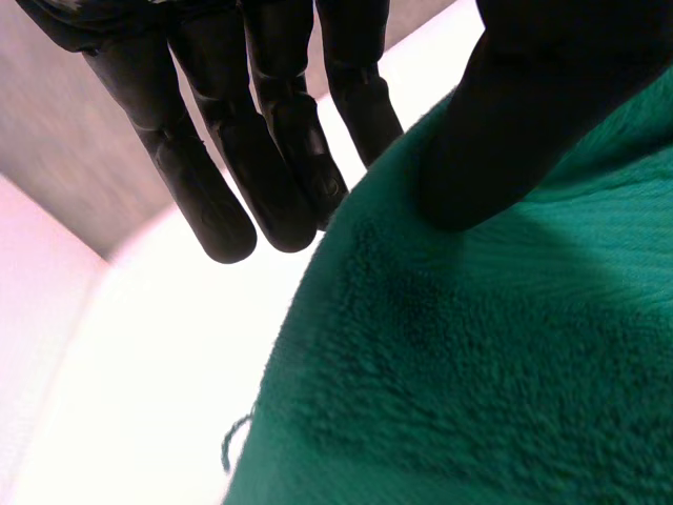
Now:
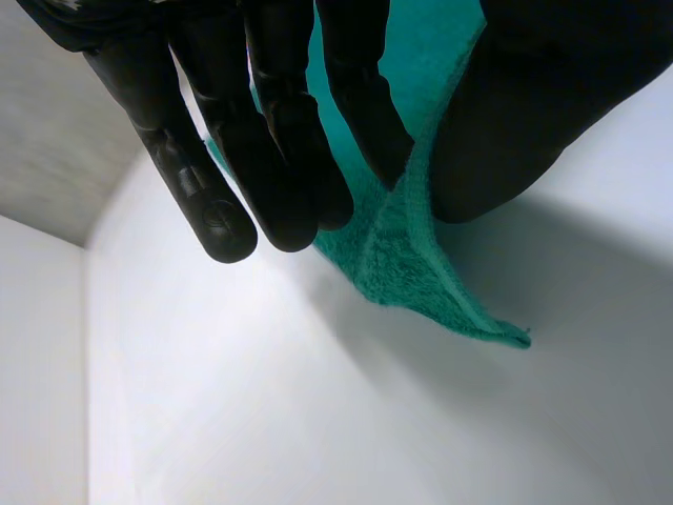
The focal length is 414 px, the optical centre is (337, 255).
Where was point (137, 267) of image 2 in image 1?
[146, 310]
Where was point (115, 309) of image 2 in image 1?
[109, 346]
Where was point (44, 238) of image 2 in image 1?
[74, 240]
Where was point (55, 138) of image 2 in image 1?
[120, 153]
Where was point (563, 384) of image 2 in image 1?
out of view
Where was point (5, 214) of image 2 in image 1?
[48, 207]
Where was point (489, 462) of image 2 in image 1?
out of view
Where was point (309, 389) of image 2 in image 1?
out of view
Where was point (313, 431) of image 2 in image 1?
out of view
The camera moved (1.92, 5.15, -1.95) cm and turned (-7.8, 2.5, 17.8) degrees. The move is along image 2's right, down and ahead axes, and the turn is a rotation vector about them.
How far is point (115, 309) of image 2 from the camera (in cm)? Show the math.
In image 1: (109, 346)
Lens distortion: small
Corrected for the turn = (109, 346) rotated by (7.8, -2.5, -17.8) degrees = (123, 358)
Shift in y = 358 - 309 = 49 px
Pixels from centre = 358 - 255 = 103 px
Depth = (focal length · move down - pixels from centre · move ahead) / shift = (414 · 5.15 - 103 · (-1.95)) / 49 = (2132.1 - (-200.85)) / 49 = 2332.95 / 49 = 47.6 cm
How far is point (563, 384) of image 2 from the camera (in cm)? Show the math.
In image 1: out of view, so can't triangulate
Estimated depth ≈ 13.6 cm
